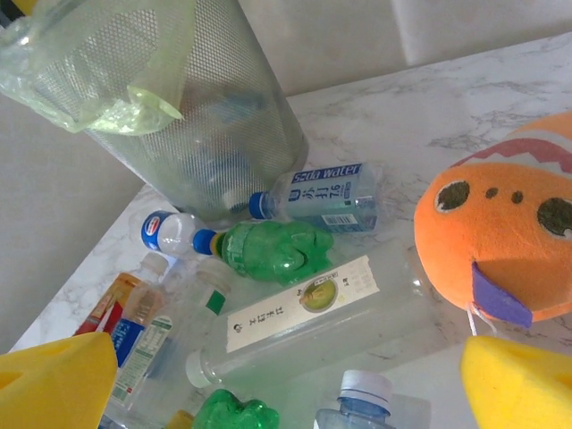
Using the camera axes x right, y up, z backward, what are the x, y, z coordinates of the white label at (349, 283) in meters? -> (0.045, -0.047, -0.248)
